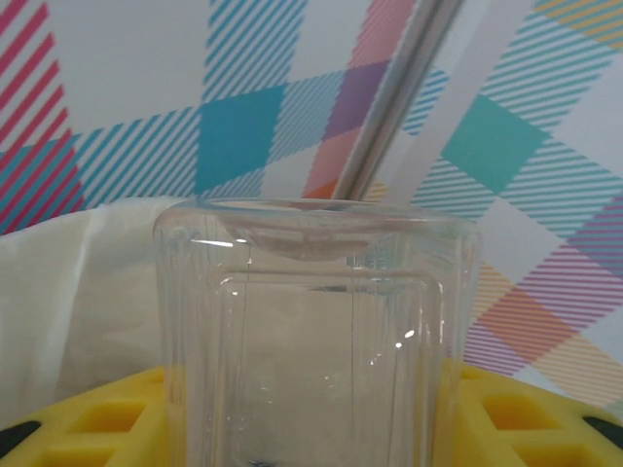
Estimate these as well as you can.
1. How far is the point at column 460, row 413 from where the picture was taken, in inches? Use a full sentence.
The point at column 460, row 413 is at a depth of 2.4 inches.
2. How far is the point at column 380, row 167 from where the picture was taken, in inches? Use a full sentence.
The point at column 380, row 167 is at a depth of 21.7 inches.
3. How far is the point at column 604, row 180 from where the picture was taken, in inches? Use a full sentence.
The point at column 604, row 180 is at a depth of 15.0 inches.
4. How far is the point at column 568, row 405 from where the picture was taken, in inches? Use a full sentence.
The point at column 568, row 405 is at a depth of 2.5 inches.
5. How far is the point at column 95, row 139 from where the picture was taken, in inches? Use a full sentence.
The point at column 95, row 139 is at a depth of 8.7 inches.
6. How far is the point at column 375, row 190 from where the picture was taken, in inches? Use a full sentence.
The point at column 375, row 190 is at a depth of 22.6 inches.
